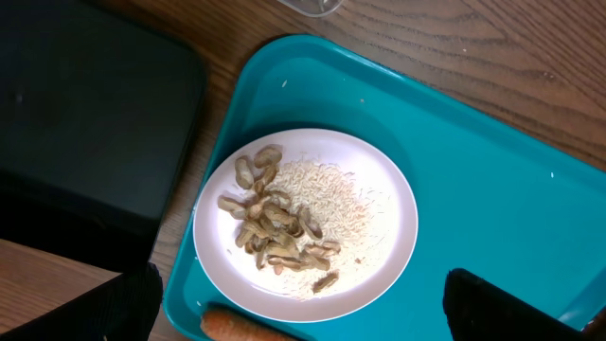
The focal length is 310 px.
the carrot side relative to gripper (left/right) = left
camera depth of the carrot (m) = 0.293
camera-to-plate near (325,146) distance (m) = 0.245
